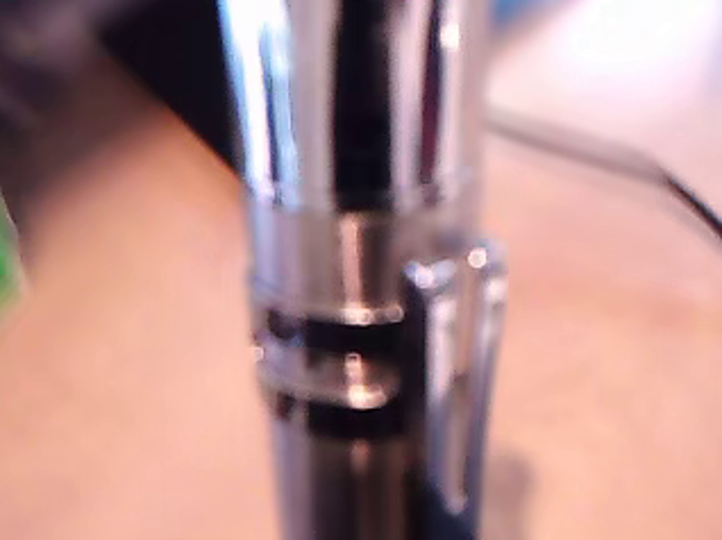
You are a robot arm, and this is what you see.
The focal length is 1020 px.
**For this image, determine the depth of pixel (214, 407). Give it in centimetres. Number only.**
34.1

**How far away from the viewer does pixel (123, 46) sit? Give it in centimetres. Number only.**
45.9

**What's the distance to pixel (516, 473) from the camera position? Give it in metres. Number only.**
0.297

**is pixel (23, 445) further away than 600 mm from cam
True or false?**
False

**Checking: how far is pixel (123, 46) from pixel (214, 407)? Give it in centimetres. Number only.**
19.5

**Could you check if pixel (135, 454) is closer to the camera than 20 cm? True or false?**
False

